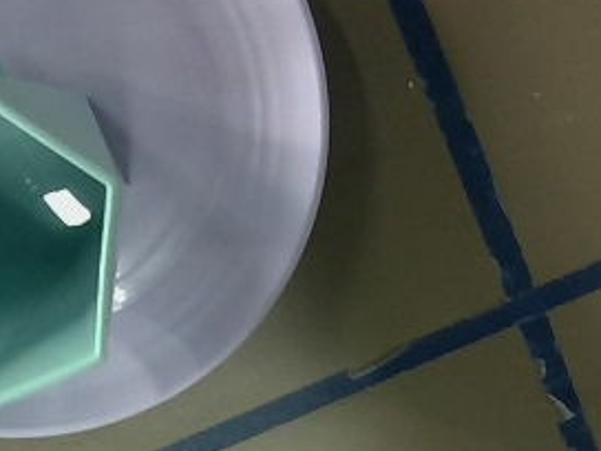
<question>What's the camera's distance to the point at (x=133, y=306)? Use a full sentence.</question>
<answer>Measured from the camera, the point at (x=133, y=306) is 34.4 cm away.</answer>
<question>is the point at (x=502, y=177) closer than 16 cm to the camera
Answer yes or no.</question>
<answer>no</answer>
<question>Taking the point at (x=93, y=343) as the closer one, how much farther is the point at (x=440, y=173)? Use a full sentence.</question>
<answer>The depth gap between the point at (x=93, y=343) and the farther point at (x=440, y=173) is 10.2 cm.</answer>
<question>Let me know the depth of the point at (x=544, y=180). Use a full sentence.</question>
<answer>The camera sees the point at (x=544, y=180) at a depth of 35.0 cm.</answer>
